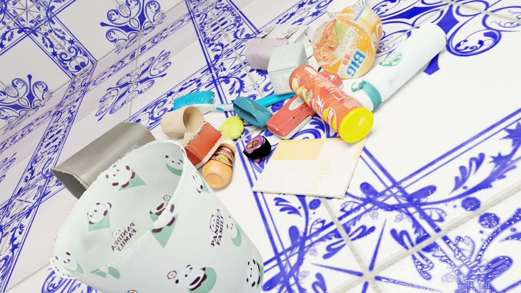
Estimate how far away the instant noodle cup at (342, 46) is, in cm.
87.2
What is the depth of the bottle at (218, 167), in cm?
87.2
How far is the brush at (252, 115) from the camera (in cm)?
93.3
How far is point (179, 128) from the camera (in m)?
1.05
